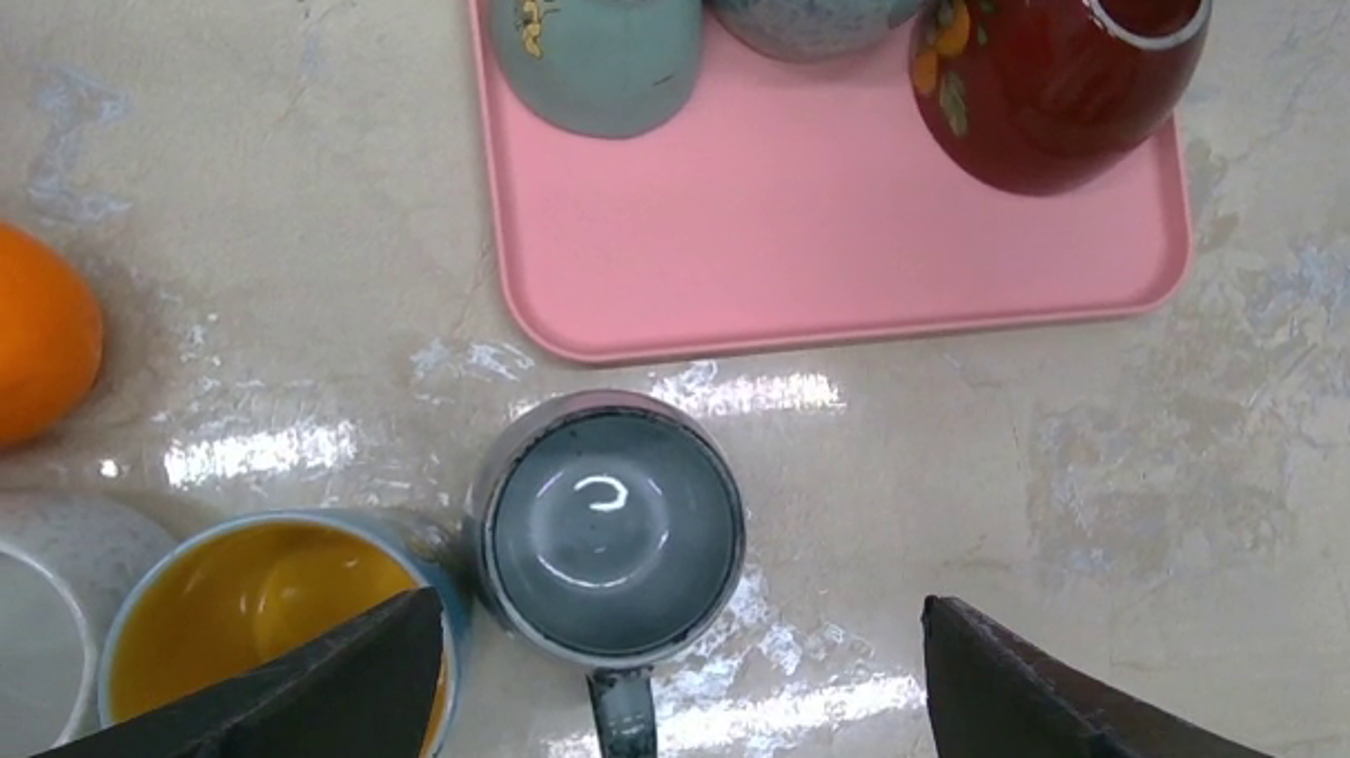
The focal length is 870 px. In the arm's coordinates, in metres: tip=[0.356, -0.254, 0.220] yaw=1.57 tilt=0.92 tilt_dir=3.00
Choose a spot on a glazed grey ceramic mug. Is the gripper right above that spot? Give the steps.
Glazed grey ceramic mug: at (607, 540)
Where the gripper would land: (602, 565)
Offset right in the image ≈ 0.002 m
Offset up in the image ≈ 0.009 m
Image right, in the arm's axes = (cos(yaw), sin(yaw)) = (cos(1.57), sin(1.57)) = (0.001, 1.000)
Image up, in the arm's axes = (-sin(yaw), cos(yaw)) = (-1.000, 0.001)
Move = offset right × image right + offset up × image up = 0.002 × (0.001, 1.000) + 0.009 × (-1.000, 0.001) = (-0.009, 0.002) m
Goal = tip + move = (0.356, -0.254) + (-0.009, 0.002) = (0.347, -0.252) m
Length of the move = √((-0.009)² + 0.002²) = 0.009 m
Lined up (within 0.02 m)? 0.009 < 0.02, so yes
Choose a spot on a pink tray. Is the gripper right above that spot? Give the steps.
Pink tray: at (794, 212)
Where the gripper would land: (602, 565)
Offset right in the image ≈ 0.077 m
Offset up in the image ≈ 0.147 m
Image right, in the arm's axes = (cos(yaw), sin(yaw)) = (cos(1.57), sin(1.57)) = (0.001, 1.000)
Image up, in the arm's axes = (-sin(yaw), cos(yaw)) = (-1.000, 0.001)
Move = offset right × image right + offset up × image up = 0.077 × (0.001, 1.000) + 0.147 × (-1.000, 0.001) = (-0.147, 0.077) m
Goal = tip + move = (0.356, -0.254) + (-0.147, 0.077) = (0.209, -0.177) m
Length of the move = √((-0.147)² + 0.077²) = 0.166 m
Lined up (within 0.02 m)? 0.166 ≥ 0.02, so no
